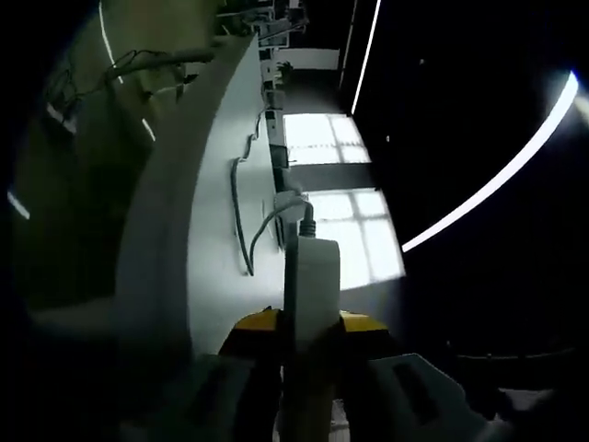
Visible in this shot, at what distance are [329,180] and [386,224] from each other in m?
1.262

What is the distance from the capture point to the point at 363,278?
107.91 inches

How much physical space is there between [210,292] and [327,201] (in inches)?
124.17

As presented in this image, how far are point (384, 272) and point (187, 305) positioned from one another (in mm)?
3088

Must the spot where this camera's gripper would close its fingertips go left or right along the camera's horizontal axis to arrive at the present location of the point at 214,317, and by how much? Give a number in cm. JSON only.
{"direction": "left", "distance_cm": 7.1}

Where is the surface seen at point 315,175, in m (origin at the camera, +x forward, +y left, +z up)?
(3.381, -0.157, 0.818)

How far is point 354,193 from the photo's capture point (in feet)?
10.965

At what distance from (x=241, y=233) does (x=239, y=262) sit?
0.139 feet

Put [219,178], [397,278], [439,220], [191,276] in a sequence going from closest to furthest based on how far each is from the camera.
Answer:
[191,276] < [219,178] < [439,220] < [397,278]

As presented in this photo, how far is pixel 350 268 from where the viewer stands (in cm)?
279.1

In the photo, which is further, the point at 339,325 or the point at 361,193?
the point at 361,193

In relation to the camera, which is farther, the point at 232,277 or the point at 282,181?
the point at 282,181

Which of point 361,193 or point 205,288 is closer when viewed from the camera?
point 205,288

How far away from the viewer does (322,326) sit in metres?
0.091

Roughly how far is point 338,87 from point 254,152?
551.9 cm

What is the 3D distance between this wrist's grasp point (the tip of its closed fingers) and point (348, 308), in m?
2.754

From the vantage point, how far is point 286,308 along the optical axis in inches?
3.99

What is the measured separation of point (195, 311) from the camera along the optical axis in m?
0.100

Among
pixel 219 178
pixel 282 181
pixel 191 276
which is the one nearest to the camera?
pixel 191 276

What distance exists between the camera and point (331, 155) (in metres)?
3.700

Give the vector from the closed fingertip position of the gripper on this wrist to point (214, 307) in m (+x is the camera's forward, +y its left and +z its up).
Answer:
(0.010, 0.072, -0.020)

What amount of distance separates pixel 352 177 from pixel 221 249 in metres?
3.512

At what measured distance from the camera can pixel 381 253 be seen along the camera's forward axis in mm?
2925

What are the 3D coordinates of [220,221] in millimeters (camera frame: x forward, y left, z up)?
(182, 87, 0)

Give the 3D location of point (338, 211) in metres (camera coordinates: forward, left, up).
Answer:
(3.176, -0.528, 0.166)

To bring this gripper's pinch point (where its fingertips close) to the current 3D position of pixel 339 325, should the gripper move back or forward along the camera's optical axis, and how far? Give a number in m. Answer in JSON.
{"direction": "back", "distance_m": 0.032}

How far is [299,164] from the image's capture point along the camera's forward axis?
11.466ft
